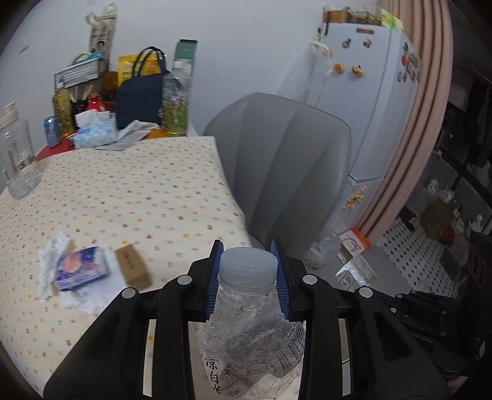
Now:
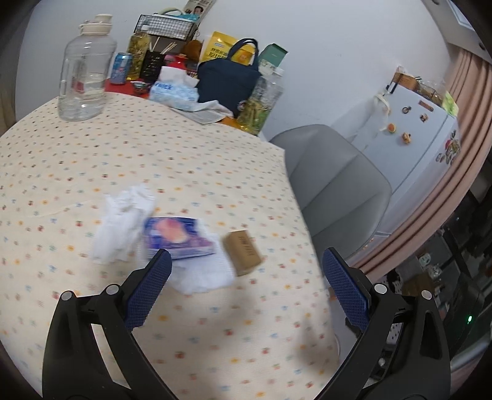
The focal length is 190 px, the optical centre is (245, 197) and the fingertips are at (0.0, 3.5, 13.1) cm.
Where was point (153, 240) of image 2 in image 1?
[59, 274]
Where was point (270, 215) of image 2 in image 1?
[183, 214]
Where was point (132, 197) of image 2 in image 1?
[54, 244]
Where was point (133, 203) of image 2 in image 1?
[56, 249]
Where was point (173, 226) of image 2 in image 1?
[74, 258]
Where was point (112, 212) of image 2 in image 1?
[41, 261]
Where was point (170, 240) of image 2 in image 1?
[68, 271]
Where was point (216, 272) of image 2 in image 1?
[113, 290]
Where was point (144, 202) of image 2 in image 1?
[63, 245]
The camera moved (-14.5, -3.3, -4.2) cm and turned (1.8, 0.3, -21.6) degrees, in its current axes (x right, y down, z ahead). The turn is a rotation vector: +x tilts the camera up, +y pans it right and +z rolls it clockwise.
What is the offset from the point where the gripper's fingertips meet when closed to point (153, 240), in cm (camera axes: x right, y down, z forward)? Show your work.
In image 1: (59, 274)
Lens distortion: too large to triangulate
Estimated depth ≈ 15.6 cm
Right of the camera ≈ -8.5 cm
Down from the camera ≈ 4.0 cm
From the fingertips = (right, down, depth) - fingertips = (-8.5, 4.0, 15.6) - (0.0, 3.5, 13.1) = (-8.5, 0.5, 2.5) cm
Between the fingers? no
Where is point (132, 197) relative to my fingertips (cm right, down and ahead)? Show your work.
In image 1: (54, 244)
Lens distortion: too large to triangulate
Estimated depth ≈ 20.1 cm
Right of the camera ≈ -13.7 cm
Down from the camera ≈ 0.0 cm
From the fingertips = (right, down, depth) - fingertips = (-13.7, 0.0, 20.1) - (0.0, 3.5, 13.1) = (-13.7, -3.5, 7.0) cm
Between the fingers? no
